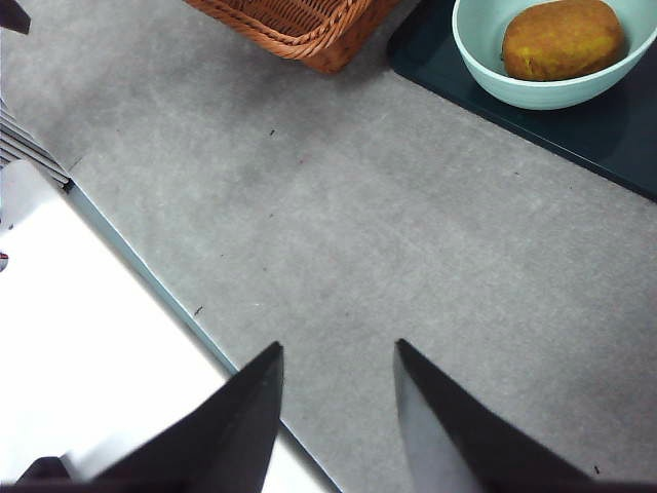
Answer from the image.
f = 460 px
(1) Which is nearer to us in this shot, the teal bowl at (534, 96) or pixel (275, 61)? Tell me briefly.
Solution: The teal bowl at (534, 96).
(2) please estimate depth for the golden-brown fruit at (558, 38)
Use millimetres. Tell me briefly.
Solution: The golden-brown fruit at (558, 38) sits about 281 mm away.
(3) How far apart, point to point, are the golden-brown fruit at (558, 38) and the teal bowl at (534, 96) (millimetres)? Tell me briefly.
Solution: About 42 mm apart.
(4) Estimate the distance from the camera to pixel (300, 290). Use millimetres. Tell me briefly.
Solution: 328 mm from the camera.
